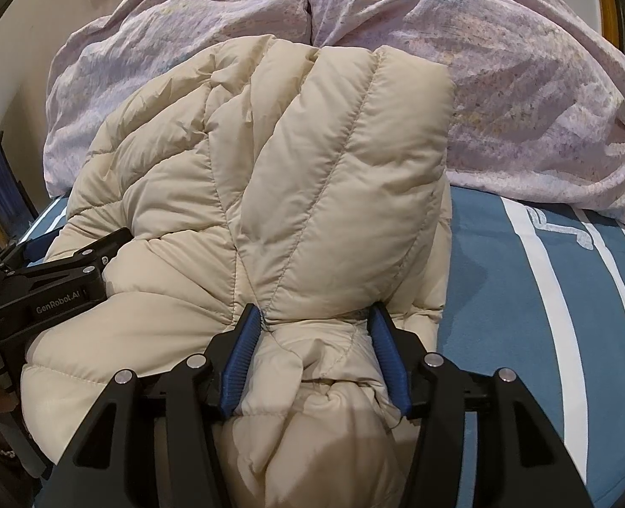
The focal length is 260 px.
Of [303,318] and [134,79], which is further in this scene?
[134,79]

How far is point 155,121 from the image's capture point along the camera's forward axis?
0.129 metres

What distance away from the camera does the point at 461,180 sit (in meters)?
0.231

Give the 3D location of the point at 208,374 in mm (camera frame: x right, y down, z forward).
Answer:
(-32, 37, 71)

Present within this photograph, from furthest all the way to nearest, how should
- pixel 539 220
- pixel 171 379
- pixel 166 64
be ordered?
pixel 166 64 → pixel 539 220 → pixel 171 379

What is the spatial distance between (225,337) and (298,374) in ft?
0.098

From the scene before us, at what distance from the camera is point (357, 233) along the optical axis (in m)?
0.092

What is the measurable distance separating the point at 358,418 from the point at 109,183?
20.6cm

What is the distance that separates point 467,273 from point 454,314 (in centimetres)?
3.8

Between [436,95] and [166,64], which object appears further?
[166,64]

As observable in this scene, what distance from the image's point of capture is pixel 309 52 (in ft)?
0.354

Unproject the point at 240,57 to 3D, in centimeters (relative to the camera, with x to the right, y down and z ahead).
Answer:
(-4.2, -11.2, 11.5)

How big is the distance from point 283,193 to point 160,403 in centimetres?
8.9

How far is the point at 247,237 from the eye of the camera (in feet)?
0.389

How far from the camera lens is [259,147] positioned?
114 mm

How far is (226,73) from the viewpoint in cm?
11.6

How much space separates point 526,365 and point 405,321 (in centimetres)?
9.7

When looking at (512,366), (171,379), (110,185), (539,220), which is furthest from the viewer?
(539,220)

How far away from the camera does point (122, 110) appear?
141 millimetres

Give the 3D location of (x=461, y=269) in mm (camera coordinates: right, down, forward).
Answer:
(107, 11, 166)

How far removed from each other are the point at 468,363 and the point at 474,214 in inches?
5.61

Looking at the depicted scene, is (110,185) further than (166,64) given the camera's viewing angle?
No

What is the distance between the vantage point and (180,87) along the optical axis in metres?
0.127
